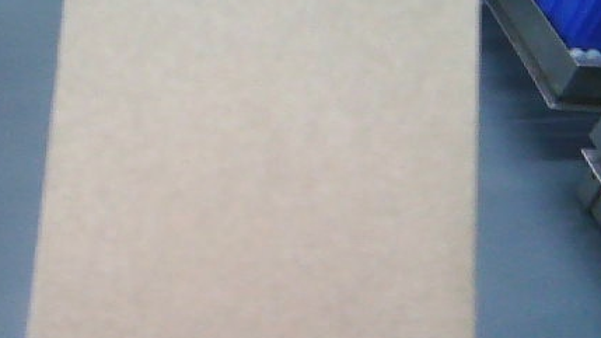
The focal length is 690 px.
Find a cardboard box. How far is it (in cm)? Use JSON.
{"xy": [245, 226], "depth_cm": 7.8}
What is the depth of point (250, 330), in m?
0.077
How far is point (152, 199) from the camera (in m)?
0.079
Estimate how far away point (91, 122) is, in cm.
8.1
